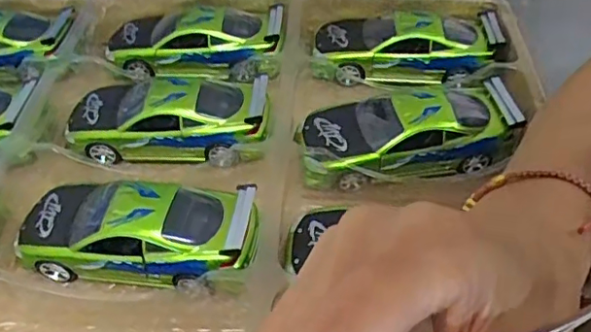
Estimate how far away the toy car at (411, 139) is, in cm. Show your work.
Opposite edges: (302, 155), (527, 119)
Actual span ≈ 13.9 cm
Span in the image = √((527 - 302)² + (155 - 119)²) = 228 px
Focal length ≈ 570 px
Depth = focal length · actual span / span in the image = 570 · 13.9 / 228 = 34.8 cm
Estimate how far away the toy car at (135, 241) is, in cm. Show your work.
Opposite edges: (19, 229), (258, 235)
Actual span ≈ 12.6 cm
Span in the image = √((258 - 19)² + (235 - 229)²) = 239 px
Depth = focal length · actual span / span in the image = 570 · 12.6 / 239 = 30.1 cm
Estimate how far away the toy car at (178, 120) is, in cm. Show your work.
Opposite edges: (67, 123), (268, 120)
Actual span ≈ 12.8 cm
Span in the image = √((268 - 67)² + (123 - 120)²) = 201 px
Depth = focal length · actual span / span in the image = 570 · 12.8 / 201 = 36.3 cm
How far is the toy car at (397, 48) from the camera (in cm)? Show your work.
Opposite edges: (313, 46), (506, 43)
Actual span ≈ 13.8 cm
Span in the image = √((506 - 313)² + (46 - 43)²) = 193 px
Depth = focal length · actual span / span in the image = 570 · 13.8 / 193 = 40.8 cm
